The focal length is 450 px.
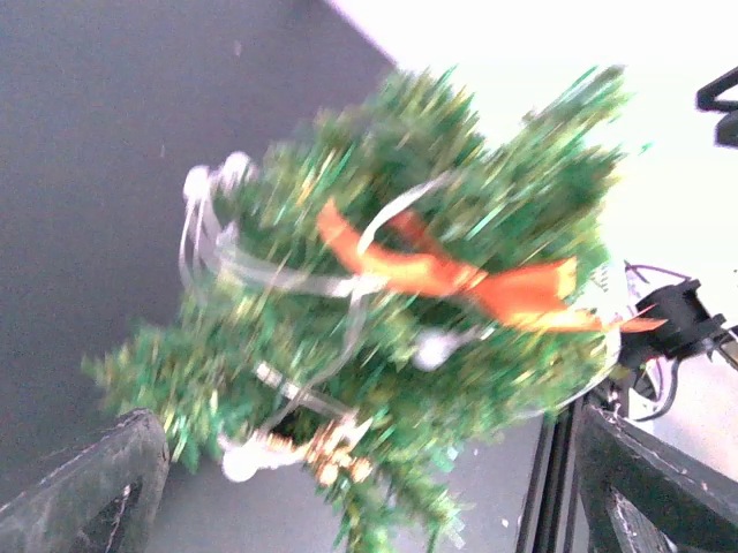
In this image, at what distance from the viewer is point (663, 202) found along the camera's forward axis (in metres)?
0.79

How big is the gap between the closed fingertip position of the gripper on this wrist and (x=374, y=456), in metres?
0.11

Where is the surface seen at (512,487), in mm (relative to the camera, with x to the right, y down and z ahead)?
(133, 195, 422)

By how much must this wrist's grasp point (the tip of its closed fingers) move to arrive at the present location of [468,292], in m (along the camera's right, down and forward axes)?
(0.032, -0.029, 0.056)

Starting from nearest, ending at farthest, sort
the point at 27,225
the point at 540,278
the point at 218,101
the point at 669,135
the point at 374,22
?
the point at 540,278, the point at 27,225, the point at 218,101, the point at 669,135, the point at 374,22

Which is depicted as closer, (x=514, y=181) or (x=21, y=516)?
(x=21, y=516)

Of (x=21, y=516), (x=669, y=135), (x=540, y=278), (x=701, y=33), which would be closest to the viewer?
(x=21, y=516)

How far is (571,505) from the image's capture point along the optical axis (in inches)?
17.76

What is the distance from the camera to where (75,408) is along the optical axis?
27.4cm

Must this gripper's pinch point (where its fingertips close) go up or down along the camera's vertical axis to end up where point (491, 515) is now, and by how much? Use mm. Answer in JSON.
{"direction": "down", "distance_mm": 173}

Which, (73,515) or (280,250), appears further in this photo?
(280,250)

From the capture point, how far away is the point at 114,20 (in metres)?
0.47

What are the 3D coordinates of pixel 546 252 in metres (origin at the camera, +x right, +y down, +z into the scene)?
(0.061, -0.009, 0.157)

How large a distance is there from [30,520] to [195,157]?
16.56 inches

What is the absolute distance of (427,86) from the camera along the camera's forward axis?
18.0cm

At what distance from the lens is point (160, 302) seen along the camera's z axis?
33.8 centimetres

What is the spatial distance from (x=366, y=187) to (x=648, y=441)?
12.0 centimetres

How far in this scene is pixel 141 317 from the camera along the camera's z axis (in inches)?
12.77

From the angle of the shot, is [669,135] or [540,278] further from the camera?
[669,135]

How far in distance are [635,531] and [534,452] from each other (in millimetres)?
423

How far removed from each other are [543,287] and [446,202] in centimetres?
4.3

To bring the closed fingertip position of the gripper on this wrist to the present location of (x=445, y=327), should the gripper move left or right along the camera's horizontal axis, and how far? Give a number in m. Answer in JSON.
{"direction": "right", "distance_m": 0.027}

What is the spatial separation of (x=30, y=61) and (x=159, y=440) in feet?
1.47

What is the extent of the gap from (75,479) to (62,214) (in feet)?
1.10

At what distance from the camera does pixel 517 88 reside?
0.80 metres

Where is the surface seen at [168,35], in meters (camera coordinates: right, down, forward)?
(-0.228, -0.276, 0.505)

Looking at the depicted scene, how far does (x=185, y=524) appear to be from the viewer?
0.27 meters
